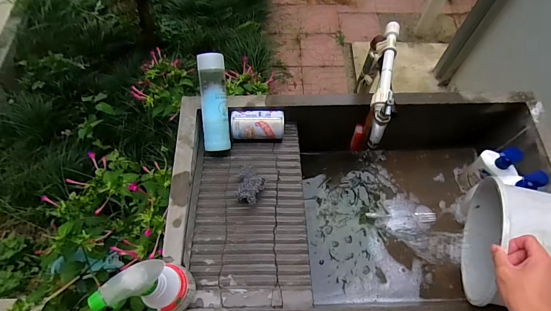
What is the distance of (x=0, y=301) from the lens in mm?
1276

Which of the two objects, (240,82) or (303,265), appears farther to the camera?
(240,82)

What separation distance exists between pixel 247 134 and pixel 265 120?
0.181 feet

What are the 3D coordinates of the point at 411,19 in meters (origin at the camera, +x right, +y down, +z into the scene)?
(0.898, -0.892, 2.187)

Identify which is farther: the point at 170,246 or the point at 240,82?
the point at 240,82

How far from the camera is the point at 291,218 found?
698 mm

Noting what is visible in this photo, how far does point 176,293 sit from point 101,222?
19.00 inches

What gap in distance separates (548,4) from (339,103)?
1.044 meters

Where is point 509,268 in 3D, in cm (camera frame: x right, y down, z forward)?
(31.9, 15.4, 45.2)

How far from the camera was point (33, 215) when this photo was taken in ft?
4.842

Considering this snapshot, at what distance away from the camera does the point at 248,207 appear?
710 millimetres

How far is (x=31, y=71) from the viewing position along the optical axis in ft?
6.297

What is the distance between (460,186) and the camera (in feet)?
3.074

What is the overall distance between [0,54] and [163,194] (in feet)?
5.931

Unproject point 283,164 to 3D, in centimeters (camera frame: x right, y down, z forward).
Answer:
(1.8, 2.1, 77.6)

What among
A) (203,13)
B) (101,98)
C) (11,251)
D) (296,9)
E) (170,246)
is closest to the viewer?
(170,246)

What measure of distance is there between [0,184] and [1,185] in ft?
0.041

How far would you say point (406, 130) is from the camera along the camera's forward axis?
976 mm

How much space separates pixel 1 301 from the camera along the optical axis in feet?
4.199

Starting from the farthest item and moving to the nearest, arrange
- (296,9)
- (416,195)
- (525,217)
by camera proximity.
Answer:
(296,9) > (416,195) > (525,217)

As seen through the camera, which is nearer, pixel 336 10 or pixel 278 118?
pixel 278 118

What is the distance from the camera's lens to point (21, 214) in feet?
4.854

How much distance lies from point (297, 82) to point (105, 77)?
1.053m
